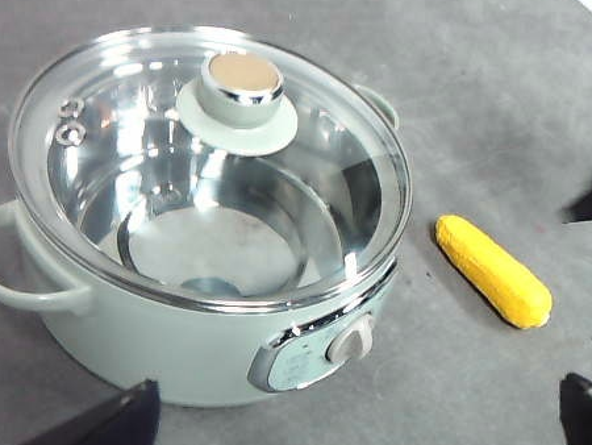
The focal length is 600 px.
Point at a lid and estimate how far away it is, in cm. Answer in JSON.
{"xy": [138, 129], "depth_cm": 41.7}
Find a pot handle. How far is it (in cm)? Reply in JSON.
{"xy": [382, 104], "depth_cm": 47.6}
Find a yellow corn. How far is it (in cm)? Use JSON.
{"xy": [516, 294], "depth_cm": 51.6}
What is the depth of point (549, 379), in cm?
51.3
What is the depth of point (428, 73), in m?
0.74
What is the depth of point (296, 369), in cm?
36.4
